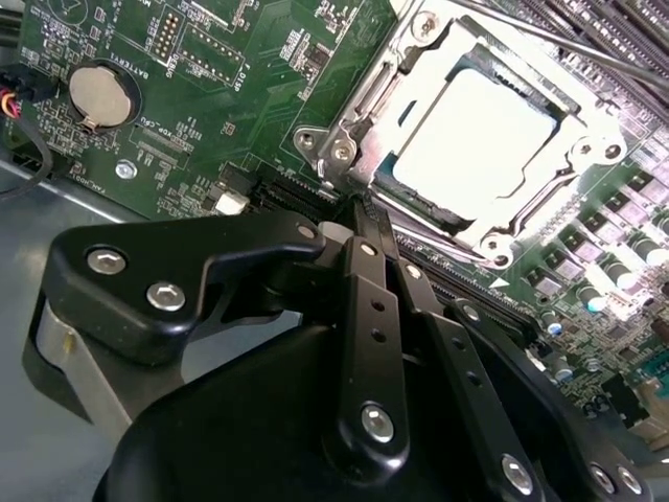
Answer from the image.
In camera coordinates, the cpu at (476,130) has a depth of 13.7 cm.
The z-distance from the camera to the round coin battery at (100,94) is 13.7 cm.
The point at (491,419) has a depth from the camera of 7.6 cm.
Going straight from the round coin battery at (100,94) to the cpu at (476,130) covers 12.6 cm.
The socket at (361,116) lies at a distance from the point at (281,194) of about 4.1 cm.
